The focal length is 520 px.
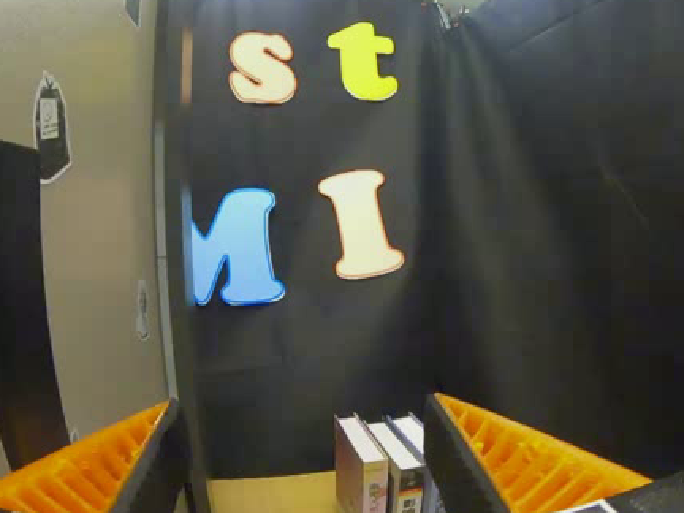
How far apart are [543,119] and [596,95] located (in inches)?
6.77

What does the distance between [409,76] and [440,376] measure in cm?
91.0

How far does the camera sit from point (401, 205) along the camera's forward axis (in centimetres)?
124.9

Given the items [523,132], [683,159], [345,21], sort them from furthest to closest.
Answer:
[345,21] > [523,132] > [683,159]

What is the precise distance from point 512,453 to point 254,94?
1.22 m

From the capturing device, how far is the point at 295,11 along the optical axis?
4.122 ft

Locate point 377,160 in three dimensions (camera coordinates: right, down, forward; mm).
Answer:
(92, -271, 1257)

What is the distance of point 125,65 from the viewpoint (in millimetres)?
307

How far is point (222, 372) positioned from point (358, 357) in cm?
31.2

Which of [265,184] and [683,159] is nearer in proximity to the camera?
[683,159]

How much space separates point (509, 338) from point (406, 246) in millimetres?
356

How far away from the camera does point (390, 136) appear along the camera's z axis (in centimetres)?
128.0

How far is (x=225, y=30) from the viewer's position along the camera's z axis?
118.0cm

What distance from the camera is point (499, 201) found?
1152 mm

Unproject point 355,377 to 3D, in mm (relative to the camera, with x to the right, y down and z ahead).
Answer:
(35, 323, 1162)

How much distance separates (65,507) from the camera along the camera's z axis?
0.285 ft

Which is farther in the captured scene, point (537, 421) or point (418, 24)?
point (418, 24)

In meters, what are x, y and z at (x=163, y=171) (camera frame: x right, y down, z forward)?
(-0.143, -0.075, 0.385)

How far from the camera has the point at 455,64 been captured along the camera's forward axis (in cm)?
130.3

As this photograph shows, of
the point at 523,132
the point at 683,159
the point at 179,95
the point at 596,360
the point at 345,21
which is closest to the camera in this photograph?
the point at 179,95

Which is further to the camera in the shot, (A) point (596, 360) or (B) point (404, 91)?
(B) point (404, 91)

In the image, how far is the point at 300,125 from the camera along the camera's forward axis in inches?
47.86

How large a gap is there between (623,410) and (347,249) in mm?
733
